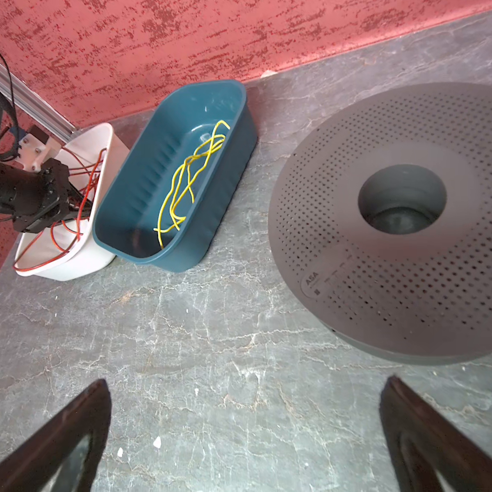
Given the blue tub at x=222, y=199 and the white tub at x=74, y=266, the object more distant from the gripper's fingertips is the white tub.
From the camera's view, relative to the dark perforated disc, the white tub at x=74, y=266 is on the left.
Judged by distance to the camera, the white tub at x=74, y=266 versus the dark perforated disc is farther.
